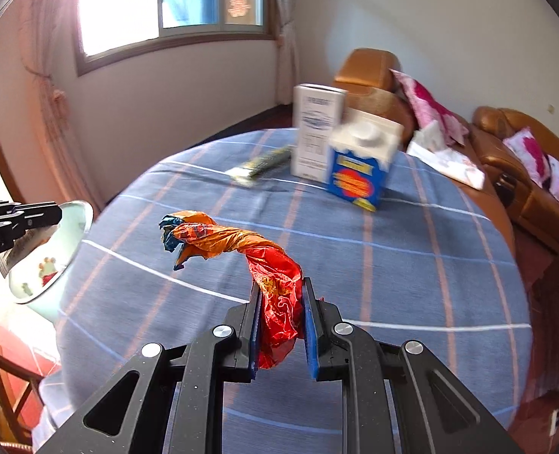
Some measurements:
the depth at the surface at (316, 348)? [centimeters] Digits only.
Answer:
7.0
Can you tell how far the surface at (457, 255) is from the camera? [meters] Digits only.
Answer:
0.219
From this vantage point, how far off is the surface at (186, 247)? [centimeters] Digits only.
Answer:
14.8
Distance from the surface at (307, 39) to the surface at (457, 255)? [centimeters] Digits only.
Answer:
260.7
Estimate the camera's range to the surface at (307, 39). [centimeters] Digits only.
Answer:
187.5
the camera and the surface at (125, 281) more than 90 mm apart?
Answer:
Yes.
